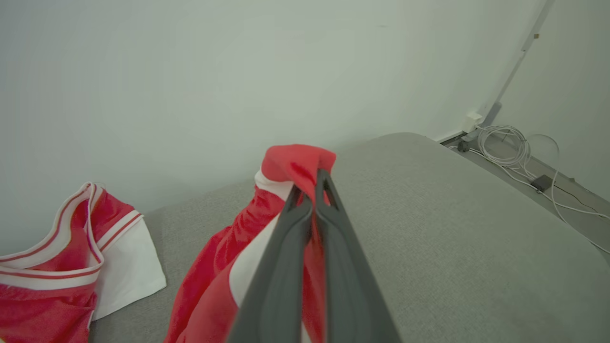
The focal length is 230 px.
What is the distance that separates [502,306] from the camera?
27.9 centimetres

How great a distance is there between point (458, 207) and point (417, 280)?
182mm

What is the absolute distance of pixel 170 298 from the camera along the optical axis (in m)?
0.247

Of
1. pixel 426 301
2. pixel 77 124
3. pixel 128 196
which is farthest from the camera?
pixel 128 196

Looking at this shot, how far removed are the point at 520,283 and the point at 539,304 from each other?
31 millimetres

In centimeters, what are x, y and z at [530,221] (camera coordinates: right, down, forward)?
(40.2, 10.4, 39.9)

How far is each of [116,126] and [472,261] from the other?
0.588 metres

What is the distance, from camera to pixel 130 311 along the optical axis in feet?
0.751

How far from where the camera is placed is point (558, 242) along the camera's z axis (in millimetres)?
370

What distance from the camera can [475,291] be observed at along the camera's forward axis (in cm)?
28.8

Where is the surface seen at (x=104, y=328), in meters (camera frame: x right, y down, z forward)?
(-0.200, 0.164, 0.215)

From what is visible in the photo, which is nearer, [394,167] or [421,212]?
[421,212]

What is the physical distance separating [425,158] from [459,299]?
30.5cm

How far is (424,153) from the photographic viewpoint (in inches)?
20.80

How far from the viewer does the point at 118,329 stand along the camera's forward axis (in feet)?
0.708

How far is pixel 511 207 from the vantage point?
41.9cm

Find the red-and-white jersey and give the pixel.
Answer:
[72,247]
